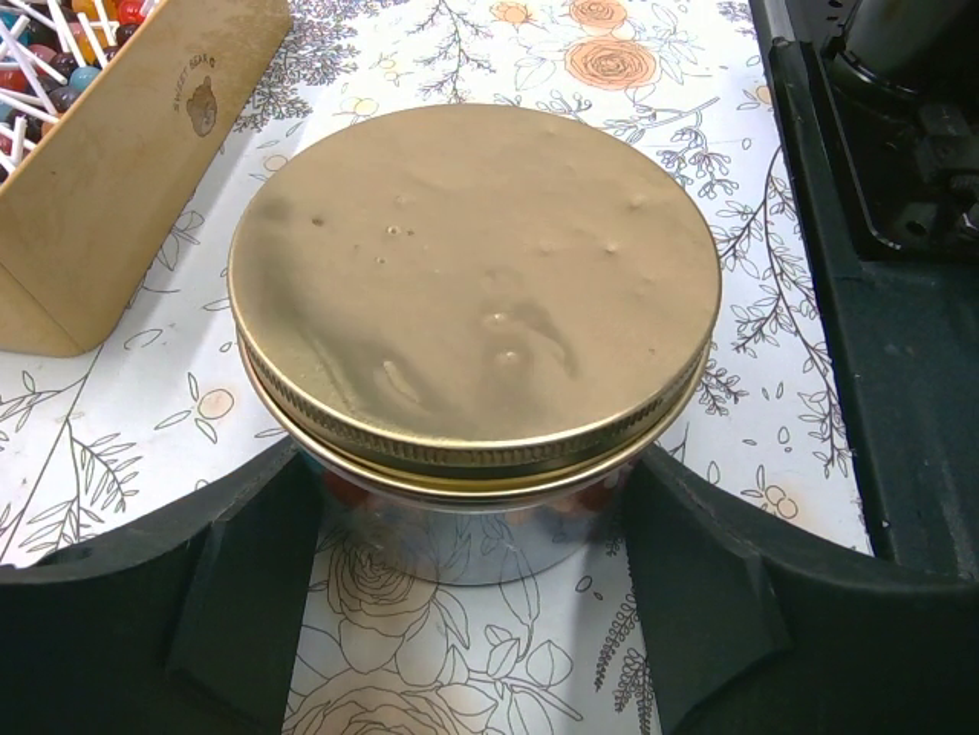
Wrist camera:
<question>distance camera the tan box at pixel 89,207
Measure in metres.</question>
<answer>0.158 metres</answer>
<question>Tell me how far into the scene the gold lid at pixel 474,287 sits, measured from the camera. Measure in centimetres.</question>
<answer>9.5 centimetres</answer>
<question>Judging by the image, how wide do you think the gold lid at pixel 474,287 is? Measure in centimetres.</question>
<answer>7.7 centimetres</answer>
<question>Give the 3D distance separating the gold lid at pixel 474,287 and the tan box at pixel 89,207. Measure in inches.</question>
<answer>4.9 inches</answer>
